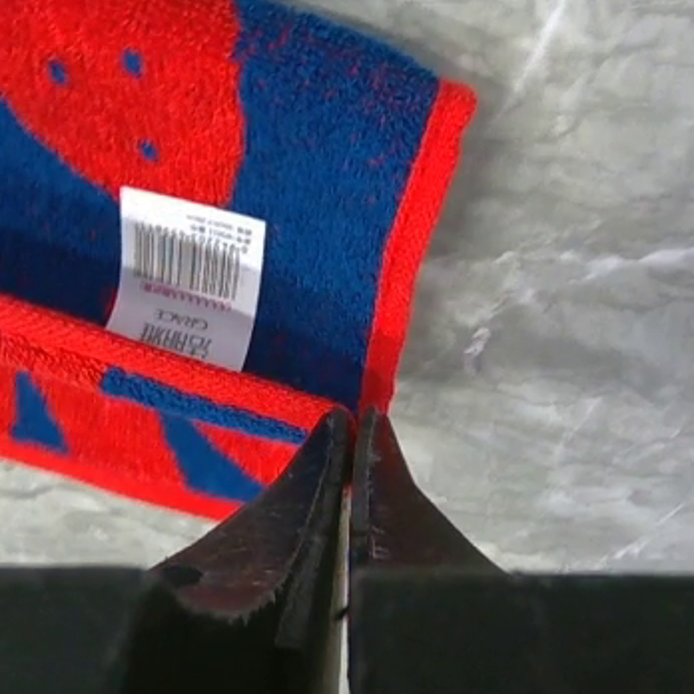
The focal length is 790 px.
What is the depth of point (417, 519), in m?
0.092
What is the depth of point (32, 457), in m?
0.192
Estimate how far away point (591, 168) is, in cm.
15.0
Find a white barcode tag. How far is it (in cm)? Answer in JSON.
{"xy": [188, 298], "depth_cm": 15.4}
